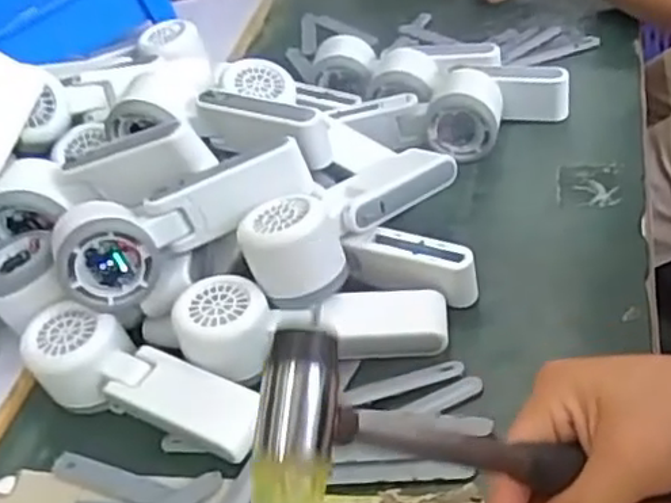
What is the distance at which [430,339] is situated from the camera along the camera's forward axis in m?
0.49

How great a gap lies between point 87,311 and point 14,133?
164 millimetres

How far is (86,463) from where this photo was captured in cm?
50.3

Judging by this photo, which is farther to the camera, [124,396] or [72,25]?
[72,25]

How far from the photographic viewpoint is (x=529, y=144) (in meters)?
0.64

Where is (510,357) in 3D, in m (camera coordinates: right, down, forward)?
(0.110, 0.066, 0.481)

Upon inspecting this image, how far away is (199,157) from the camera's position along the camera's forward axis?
1.795ft

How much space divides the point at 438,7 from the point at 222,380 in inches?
23.37

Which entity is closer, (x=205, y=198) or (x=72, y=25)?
(x=205, y=198)

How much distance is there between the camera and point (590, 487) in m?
0.29

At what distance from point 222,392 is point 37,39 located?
1.649 feet

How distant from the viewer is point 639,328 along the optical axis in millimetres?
469

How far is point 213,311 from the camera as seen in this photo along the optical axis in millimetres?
504

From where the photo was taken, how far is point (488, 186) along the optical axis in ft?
2.01

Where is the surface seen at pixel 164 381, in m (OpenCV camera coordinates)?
(-0.100, 0.080, 0.498)

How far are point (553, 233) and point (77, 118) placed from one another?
368 mm

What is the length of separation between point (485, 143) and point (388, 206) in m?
0.13

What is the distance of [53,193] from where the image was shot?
585mm

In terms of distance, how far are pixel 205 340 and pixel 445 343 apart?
145 mm

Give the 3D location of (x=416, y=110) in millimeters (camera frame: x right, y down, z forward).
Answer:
(68, -112, 641)
